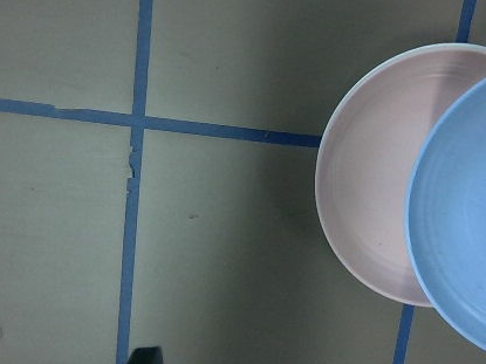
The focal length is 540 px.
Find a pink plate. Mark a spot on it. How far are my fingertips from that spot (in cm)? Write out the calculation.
Where the fingertips would meet: at (325, 356), depth ≈ 16.0 cm
Pink plate: at (377, 130), depth ≈ 42.6 cm
Forward = object depth − fingertip depth = 42.6 − 16.0 = 26.6 cm
Right of the fingertips ≈ 6.1 cm
Down from the fingertips ≈ -8.1 cm
Straight-line distance = √(forward² + right² + down²) = √(26.6² + 6.1² + (-8.1)²) = 28.5 cm
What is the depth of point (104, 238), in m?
0.45
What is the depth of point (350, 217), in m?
0.44
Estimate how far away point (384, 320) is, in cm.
47.5
